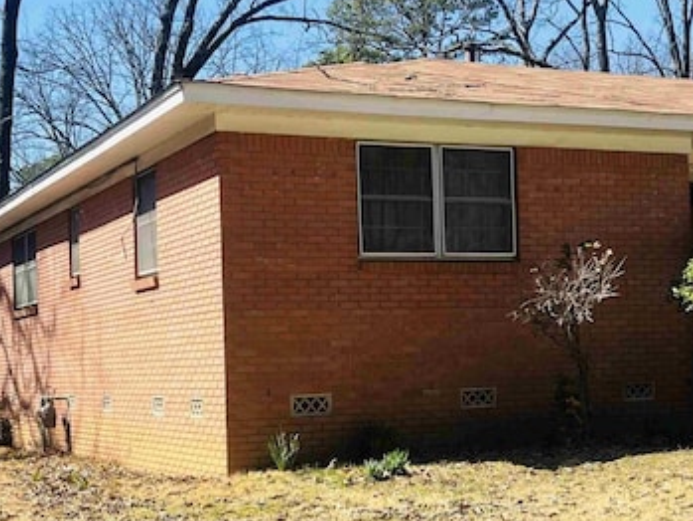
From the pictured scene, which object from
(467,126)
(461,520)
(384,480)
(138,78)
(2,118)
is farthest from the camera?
(138,78)

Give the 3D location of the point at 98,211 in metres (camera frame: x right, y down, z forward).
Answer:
(-3.25, -0.63, 15.09)

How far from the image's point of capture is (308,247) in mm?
11422

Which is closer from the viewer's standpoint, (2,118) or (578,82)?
(578,82)

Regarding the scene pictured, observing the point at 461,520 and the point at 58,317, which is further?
the point at 58,317

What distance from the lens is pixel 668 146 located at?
43.5 ft

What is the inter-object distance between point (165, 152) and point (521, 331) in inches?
169

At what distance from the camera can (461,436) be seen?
11.9 meters

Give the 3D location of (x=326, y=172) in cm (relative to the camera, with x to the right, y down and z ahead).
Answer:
(-20, -88, 1153)

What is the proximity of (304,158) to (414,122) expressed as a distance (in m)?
1.22

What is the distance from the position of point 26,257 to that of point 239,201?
365 inches

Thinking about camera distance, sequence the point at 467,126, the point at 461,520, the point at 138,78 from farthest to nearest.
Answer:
the point at 138,78 > the point at 467,126 > the point at 461,520

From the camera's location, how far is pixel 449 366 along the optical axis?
11.9 meters

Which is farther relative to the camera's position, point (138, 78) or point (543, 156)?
point (138, 78)

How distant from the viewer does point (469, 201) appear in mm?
12262

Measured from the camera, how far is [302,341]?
1131cm

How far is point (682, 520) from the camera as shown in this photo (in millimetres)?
7903

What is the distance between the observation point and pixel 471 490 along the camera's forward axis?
945 centimetres

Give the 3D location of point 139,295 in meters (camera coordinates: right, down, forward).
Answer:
(-2.43, 0.41, 13.51)

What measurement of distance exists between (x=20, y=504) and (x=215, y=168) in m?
4.01

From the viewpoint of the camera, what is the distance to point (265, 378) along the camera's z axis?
11117mm

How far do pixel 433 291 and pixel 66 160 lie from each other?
5448 mm

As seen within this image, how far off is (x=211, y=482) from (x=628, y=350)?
196 inches
